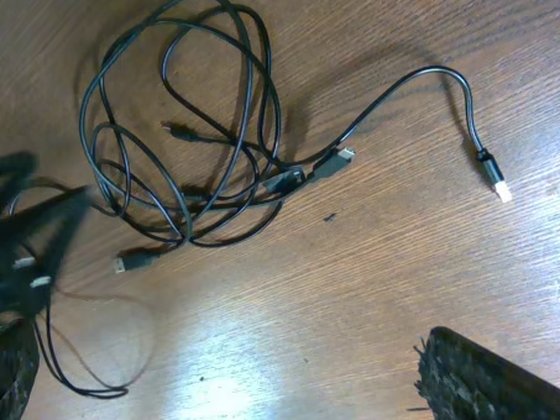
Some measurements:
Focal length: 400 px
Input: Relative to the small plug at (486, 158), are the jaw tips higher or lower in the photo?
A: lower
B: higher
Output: A: lower
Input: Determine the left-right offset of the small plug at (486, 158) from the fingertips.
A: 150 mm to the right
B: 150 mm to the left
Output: A: 150 mm to the right
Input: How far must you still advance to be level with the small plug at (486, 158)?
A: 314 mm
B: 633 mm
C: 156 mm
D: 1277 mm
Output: C: 156 mm
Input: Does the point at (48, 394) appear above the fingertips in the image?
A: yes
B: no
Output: B: no
